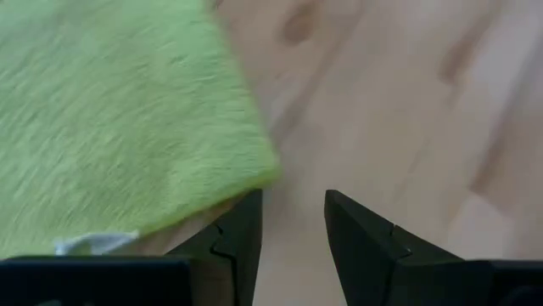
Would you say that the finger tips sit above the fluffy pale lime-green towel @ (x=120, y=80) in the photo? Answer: nope
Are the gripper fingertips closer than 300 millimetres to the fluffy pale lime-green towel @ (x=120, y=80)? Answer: yep
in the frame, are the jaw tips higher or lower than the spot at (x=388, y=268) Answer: higher
